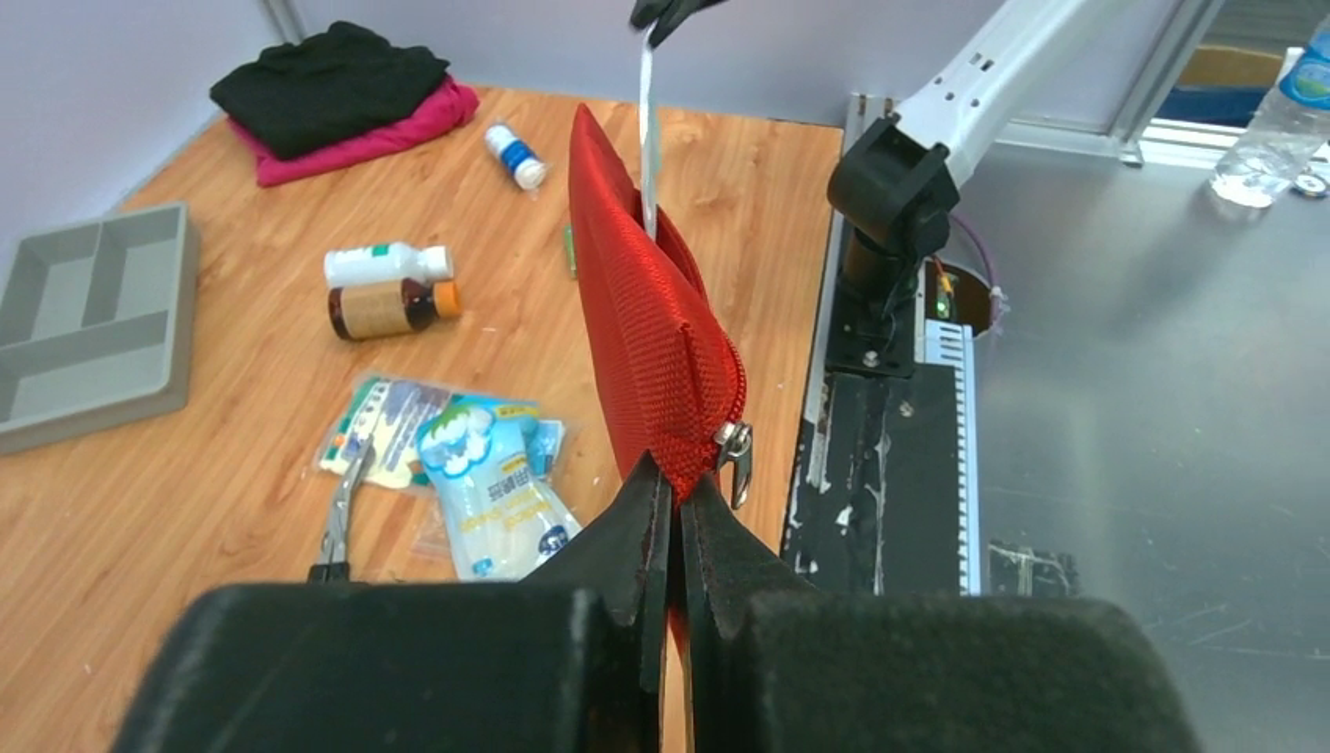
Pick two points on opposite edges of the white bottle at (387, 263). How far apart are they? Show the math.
True size ≈ 10.2 cm
Opposite edges: (324, 267), (450, 260)
Size in pixels = sqrt((450 - 324)^2 + (267 - 260)^2) = 126 px
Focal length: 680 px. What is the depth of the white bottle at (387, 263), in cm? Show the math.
Distance from the camera = focal length * true size / size in pixels = 680 * 10.2 / 126 = 55.0 cm
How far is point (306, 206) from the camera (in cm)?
67.9
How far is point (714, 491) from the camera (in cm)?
11.5
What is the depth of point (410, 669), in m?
0.03
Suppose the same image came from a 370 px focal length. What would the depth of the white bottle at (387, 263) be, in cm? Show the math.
Distance from the camera = focal length * true size / size in pixels = 370 * 10.2 / 126 = 30.0 cm
